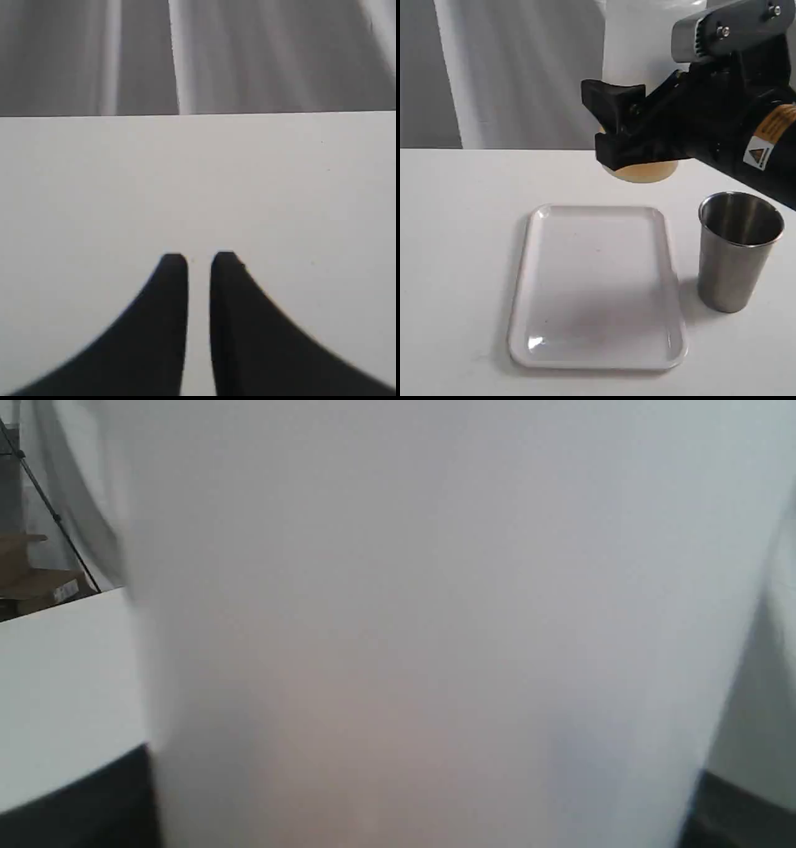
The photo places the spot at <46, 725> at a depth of 0.587 m.
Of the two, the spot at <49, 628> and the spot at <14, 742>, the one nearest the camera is the spot at <14, 742>.
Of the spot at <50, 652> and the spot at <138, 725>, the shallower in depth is the spot at <138, 725>.
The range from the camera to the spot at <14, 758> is 0.535 m.
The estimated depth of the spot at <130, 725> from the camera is 0.602 m.
